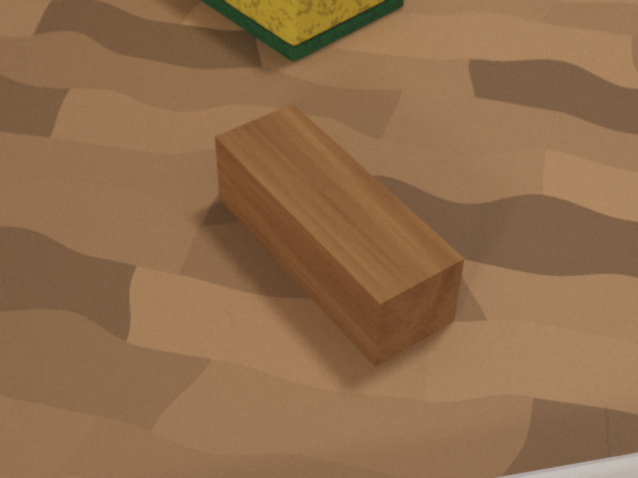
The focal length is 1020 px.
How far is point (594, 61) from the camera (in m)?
0.364
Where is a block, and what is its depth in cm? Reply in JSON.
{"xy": [338, 233], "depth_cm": 26.6}
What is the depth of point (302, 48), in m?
0.359
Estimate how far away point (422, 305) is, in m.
0.262
